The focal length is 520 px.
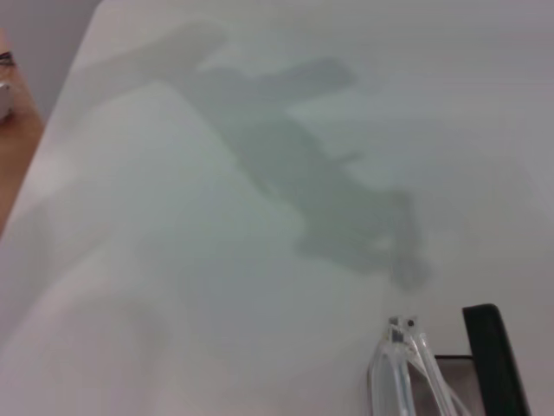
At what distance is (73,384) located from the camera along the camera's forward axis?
12.11 inches

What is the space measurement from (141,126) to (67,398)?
0.744 ft

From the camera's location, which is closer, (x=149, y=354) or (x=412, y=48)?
(x=149, y=354)

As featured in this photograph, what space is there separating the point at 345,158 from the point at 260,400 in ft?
0.679

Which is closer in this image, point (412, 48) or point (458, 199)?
point (458, 199)

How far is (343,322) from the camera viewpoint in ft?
1.100

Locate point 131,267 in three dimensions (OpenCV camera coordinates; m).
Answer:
(-0.103, 0.039, 0.358)

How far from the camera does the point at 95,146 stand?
428mm

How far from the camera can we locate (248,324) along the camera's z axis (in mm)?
333

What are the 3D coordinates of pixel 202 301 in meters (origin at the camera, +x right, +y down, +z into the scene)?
(-0.052, 0.060, 0.343)

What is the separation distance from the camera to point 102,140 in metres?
0.432

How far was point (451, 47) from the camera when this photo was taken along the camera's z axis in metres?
0.534

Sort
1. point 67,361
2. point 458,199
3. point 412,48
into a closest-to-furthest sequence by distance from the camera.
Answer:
point 67,361 < point 458,199 < point 412,48

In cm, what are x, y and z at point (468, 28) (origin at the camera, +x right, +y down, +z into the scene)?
(19.5, -19.1, 55.7)

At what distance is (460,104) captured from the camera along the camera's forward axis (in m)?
0.479

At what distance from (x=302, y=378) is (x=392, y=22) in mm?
404

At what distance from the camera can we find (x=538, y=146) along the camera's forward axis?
1.466 ft

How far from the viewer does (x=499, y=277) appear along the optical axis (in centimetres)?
35.6

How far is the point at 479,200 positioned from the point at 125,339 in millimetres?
274

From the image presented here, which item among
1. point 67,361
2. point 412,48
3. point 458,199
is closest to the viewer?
point 67,361

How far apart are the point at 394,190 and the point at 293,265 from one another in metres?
0.106

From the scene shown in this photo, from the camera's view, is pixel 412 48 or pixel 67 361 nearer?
pixel 67 361

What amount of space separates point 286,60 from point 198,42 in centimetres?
9.1
